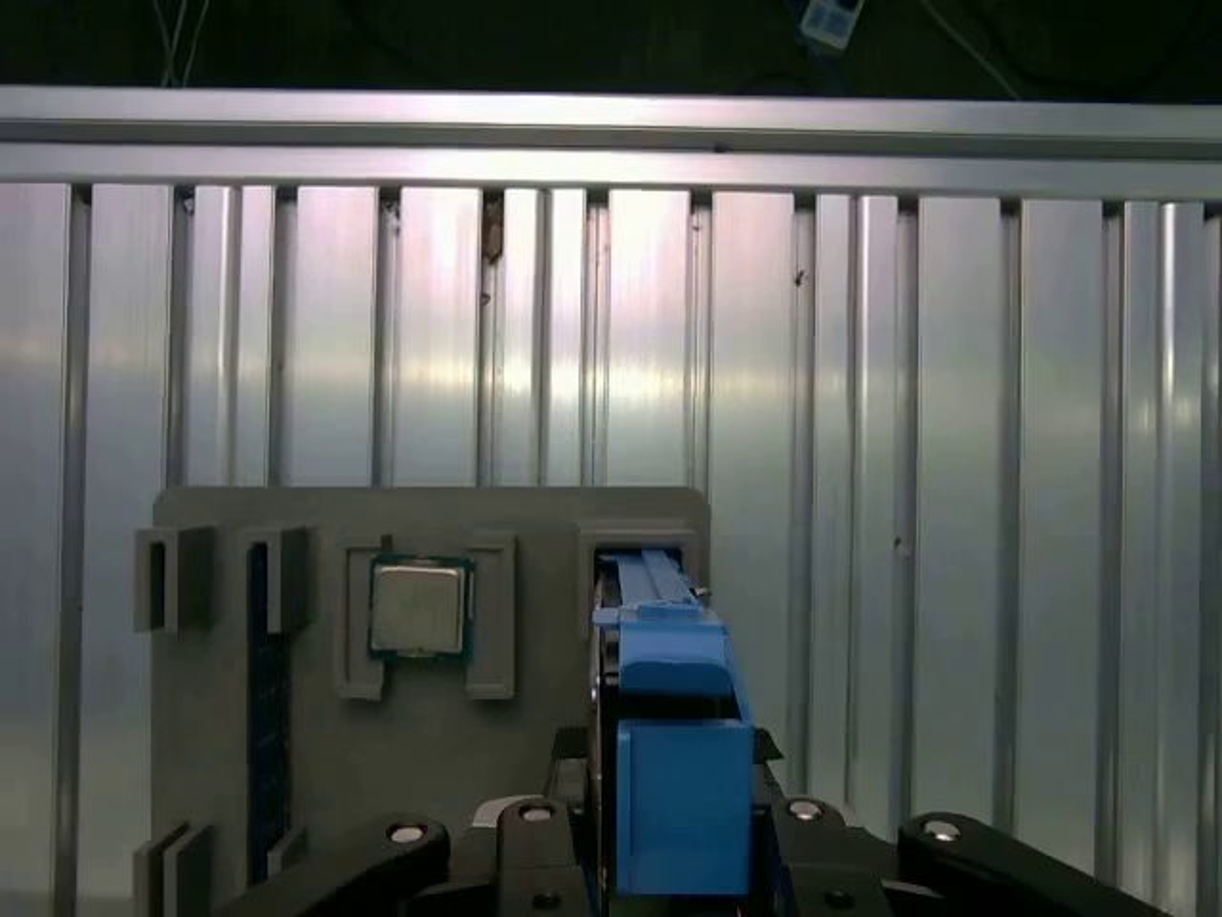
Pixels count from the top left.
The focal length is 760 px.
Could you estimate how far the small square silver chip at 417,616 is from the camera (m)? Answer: 0.266 meters
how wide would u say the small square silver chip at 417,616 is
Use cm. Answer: 3.2 centimeters
